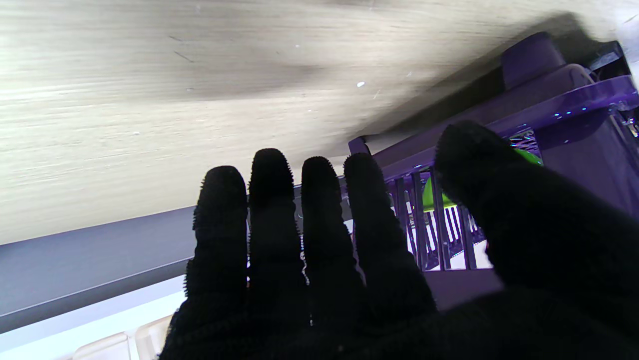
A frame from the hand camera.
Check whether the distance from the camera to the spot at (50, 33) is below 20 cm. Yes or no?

yes

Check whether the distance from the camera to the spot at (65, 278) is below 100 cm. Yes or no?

yes

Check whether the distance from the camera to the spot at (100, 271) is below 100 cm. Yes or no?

yes

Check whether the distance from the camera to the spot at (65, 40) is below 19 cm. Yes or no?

yes

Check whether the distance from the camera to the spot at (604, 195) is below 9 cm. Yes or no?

no

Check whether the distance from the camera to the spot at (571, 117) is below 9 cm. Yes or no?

no

